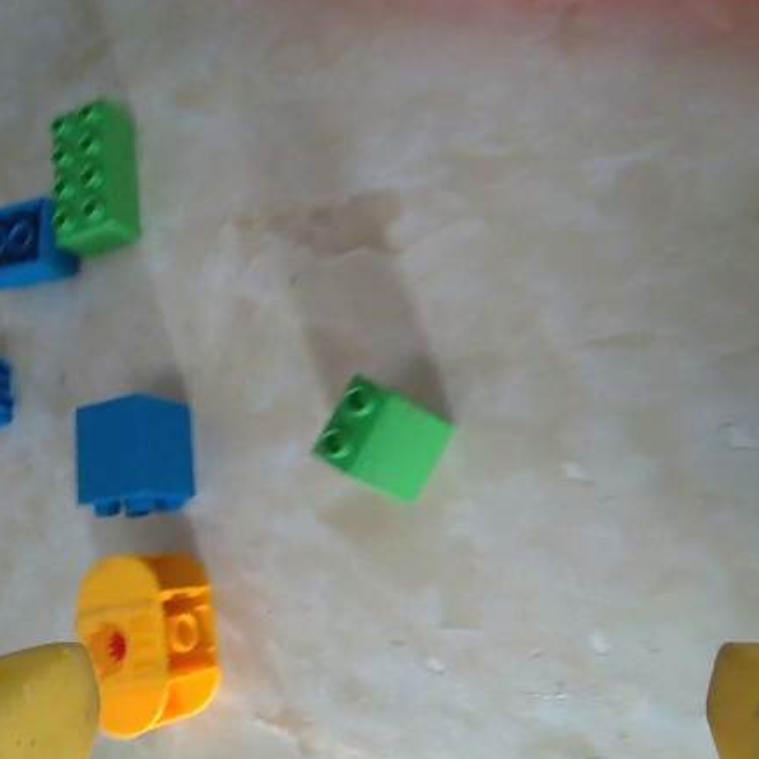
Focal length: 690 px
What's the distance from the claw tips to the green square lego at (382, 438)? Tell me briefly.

Close to 136 millimetres.

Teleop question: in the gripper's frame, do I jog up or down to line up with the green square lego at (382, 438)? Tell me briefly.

The gripper should go down.

